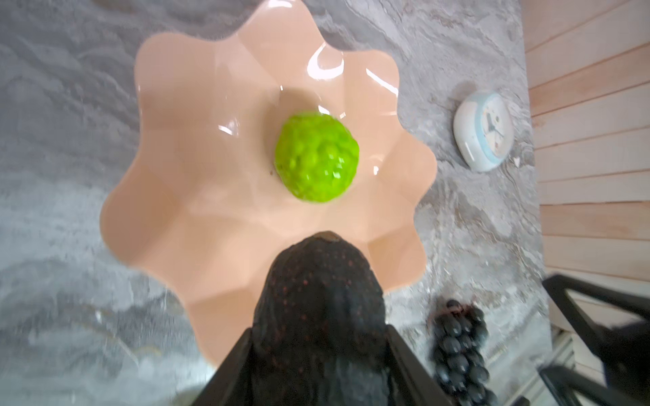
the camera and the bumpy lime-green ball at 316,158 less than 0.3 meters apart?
yes

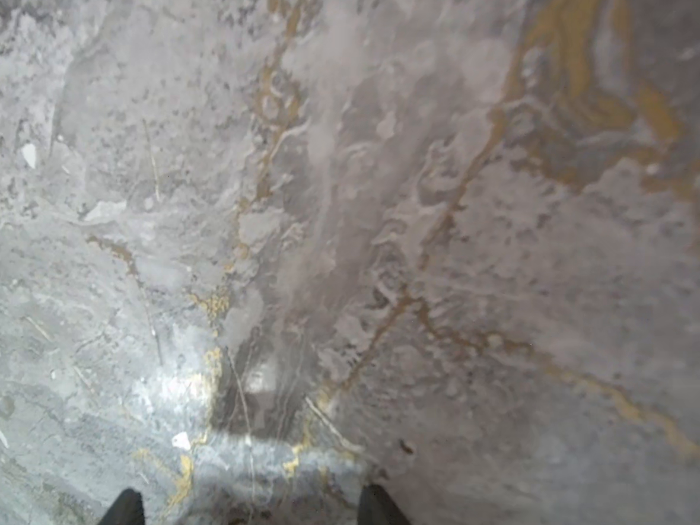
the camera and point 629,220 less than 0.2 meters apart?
yes

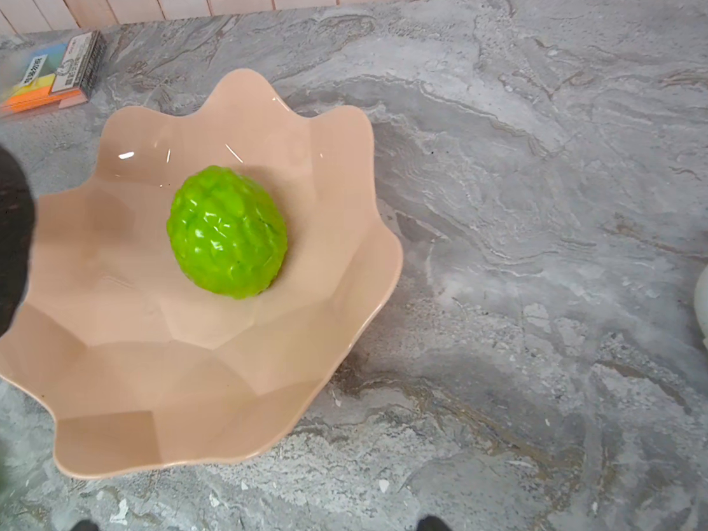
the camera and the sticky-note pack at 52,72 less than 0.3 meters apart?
no

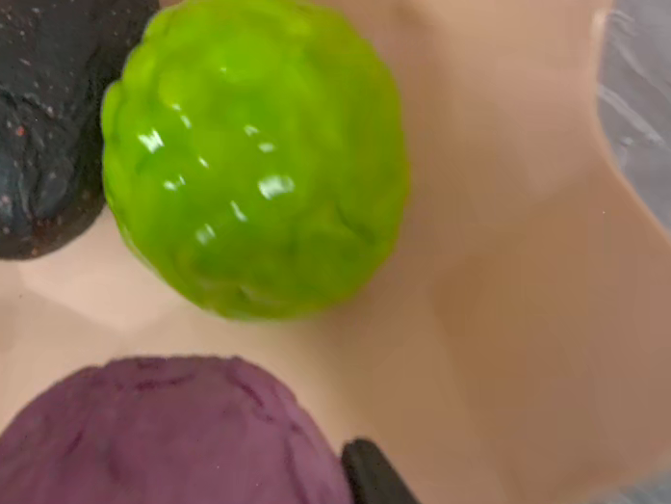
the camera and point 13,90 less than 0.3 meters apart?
yes

